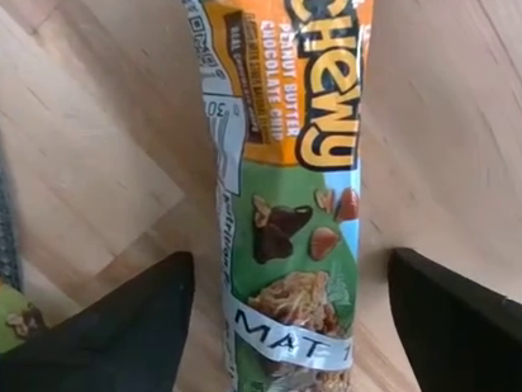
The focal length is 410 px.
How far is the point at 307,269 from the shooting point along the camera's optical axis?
0.08 meters

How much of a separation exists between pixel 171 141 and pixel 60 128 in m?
0.02

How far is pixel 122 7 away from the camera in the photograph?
0.08 m

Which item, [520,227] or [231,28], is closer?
[231,28]

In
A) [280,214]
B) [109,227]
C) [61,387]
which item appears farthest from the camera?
[109,227]

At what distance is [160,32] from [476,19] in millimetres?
65

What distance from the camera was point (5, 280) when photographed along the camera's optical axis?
0.314ft

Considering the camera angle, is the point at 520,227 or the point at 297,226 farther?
the point at 520,227

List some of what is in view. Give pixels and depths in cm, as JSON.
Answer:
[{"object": "granola bar", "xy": [289, 193], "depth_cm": 7.0}]

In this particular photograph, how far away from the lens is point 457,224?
10.0 centimetres

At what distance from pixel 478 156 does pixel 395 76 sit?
0.03 m

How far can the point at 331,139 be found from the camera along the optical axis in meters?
0.07

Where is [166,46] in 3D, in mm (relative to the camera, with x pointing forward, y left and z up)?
(83, 19, 31)

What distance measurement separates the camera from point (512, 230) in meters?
0.10

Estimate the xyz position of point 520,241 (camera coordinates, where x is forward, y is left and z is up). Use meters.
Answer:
(0.102, -0.064, -0.011)

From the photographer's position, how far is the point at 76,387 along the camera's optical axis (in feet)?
0.16

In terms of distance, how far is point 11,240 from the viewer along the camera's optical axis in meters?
0.09
